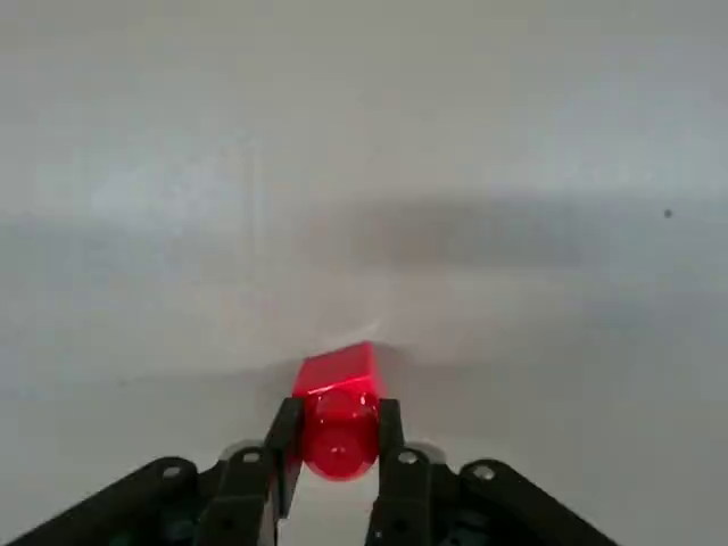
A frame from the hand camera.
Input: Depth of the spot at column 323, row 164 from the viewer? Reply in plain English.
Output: Depth: 18.2 cm.
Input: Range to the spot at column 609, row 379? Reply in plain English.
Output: I'd say 19.9 cm.
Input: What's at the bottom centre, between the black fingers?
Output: A shiny red block-like object
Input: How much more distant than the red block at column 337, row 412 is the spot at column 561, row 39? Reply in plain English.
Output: That's about 3.0 cm.
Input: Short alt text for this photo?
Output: Gripper over a pale, shiny surface
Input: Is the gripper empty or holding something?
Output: Holding something
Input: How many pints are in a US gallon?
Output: There are 8 US pints in a US gallon.
